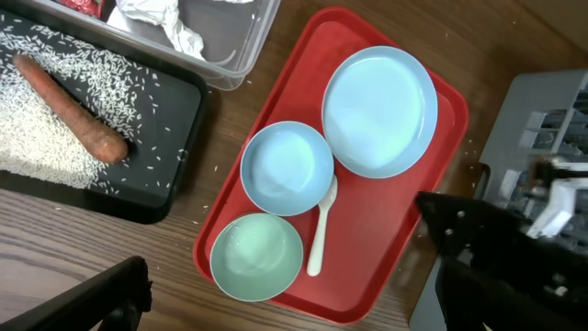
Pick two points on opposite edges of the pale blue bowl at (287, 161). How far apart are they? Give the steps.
Physical size ≈ 11.9 cm
Opposite edges: (287, 121), (287, 215)
Size in pixels = 215 − 121 = 94 px
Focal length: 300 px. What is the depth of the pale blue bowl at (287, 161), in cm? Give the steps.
Distance from the camera = focal length × physical size ÷ size in pixels = 300 × 11.9 ÷ 94 = 38.0 cm
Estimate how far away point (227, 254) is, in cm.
41.1
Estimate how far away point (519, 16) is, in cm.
48.0
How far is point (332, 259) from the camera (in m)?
0.458
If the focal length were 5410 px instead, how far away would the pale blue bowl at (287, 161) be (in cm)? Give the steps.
Distance from the camera = focal length × physical size ÷ size in pixels = 5410 × 11.9 ÷ 94 = 684.9 cm
